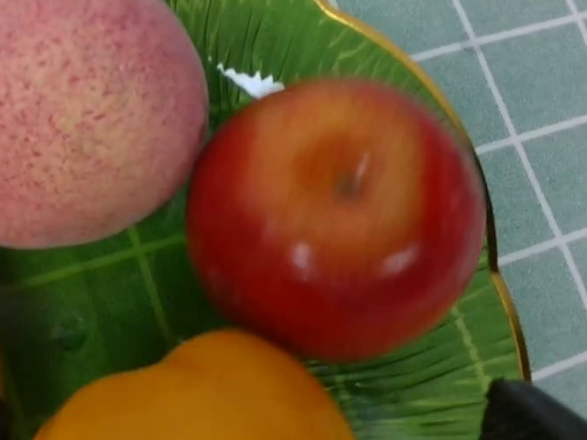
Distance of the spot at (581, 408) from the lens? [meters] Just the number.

0.268

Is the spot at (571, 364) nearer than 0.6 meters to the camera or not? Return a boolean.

true

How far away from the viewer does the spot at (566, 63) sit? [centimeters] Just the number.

31.2

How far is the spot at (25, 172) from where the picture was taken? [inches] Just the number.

7.0

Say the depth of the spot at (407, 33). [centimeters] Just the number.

29.4

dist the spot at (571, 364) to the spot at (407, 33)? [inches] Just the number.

5.1

